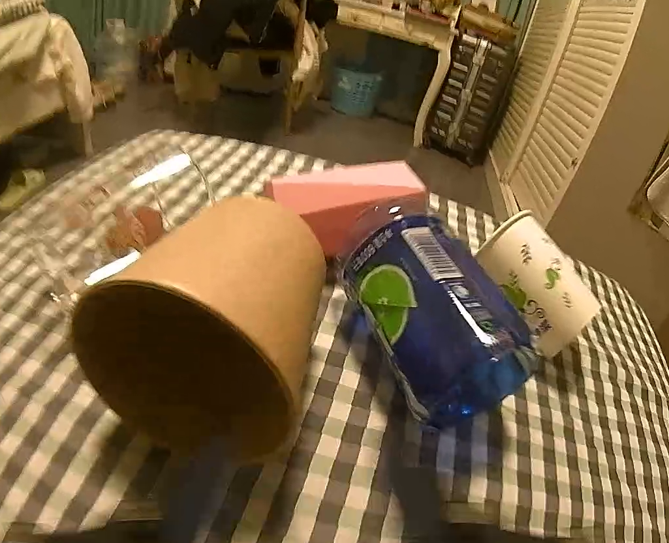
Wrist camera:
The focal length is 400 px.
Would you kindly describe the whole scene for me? Several items lie on a cloth-covered table, including a cardboard-like container, a bottle with a lime picture on its label, a printed cup, a box-like block and a clear container. Behind the table is a room with a desk, a chair draped with clothes, a suitcase and louvered doors.
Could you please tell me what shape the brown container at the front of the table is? It is roughly cylindrical, with a round open end.
Estimate depth: the white printed paper cup near (540, 285). Measure in cm. 21.9 centimeters
Is the spot at pixel (360, 41) farther from the camera than the spot at pixel (388, 414)? Answer yes or no. Yes
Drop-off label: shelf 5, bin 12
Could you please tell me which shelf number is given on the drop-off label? Shelf 5
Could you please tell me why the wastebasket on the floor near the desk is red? The basket on the floor near the desk is actually blue, not red.
Is the pink block near (350, 201) more remote from the camera than the spot at pixel (79, 389)? Answer yes or no. Yes
